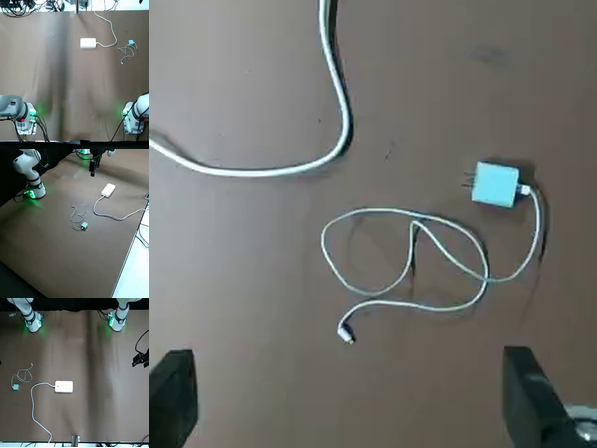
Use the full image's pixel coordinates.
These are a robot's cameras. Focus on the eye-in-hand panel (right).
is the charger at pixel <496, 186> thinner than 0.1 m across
yes

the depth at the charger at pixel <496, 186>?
0.555 m

